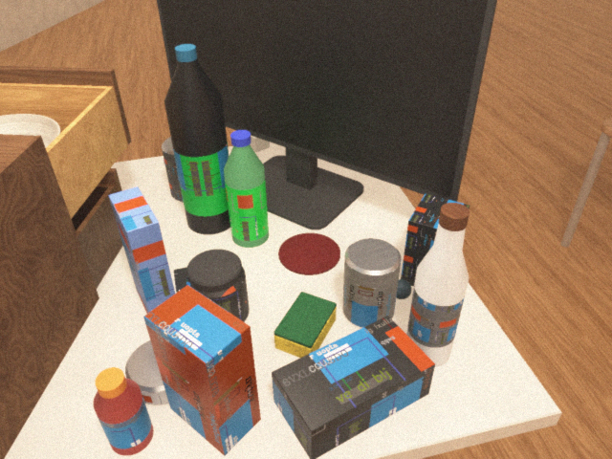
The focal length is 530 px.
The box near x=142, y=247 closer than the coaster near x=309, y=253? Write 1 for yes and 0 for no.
1
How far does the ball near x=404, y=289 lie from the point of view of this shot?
I'd say 77.2 cm.
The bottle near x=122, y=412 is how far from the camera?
It's roughly 55.7 cm from the lens.
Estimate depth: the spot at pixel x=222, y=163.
It's roughly 85.3 cm from the lens.
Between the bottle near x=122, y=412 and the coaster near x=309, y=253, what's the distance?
~40.1 cm
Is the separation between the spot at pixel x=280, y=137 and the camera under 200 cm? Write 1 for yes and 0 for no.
1
